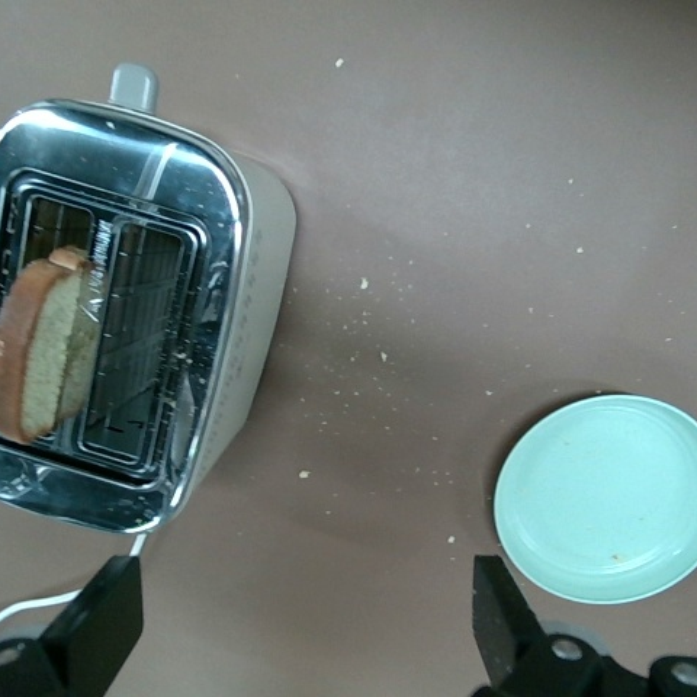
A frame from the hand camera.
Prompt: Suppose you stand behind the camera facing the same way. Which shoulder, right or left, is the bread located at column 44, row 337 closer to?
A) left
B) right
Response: A

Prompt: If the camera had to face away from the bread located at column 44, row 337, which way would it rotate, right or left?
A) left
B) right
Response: B

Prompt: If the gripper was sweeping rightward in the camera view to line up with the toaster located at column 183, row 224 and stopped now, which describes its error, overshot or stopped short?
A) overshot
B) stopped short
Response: A

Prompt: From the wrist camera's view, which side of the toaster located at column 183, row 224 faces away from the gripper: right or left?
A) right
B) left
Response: B

